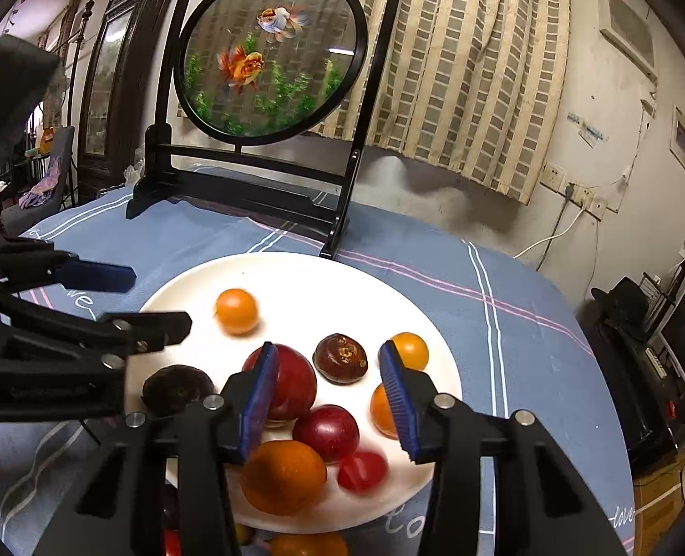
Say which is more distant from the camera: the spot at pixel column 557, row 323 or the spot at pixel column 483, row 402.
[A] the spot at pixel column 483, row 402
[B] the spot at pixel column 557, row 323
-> B
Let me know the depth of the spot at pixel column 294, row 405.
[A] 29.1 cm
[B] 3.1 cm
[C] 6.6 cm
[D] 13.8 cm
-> D
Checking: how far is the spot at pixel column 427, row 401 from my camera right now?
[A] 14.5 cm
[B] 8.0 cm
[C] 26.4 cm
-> B
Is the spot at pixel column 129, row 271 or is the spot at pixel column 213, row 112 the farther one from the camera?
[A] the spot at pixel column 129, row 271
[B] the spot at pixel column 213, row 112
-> B
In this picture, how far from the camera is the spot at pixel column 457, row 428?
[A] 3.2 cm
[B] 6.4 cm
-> B
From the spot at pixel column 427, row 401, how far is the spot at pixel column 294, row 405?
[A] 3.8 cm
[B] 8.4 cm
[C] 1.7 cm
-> B
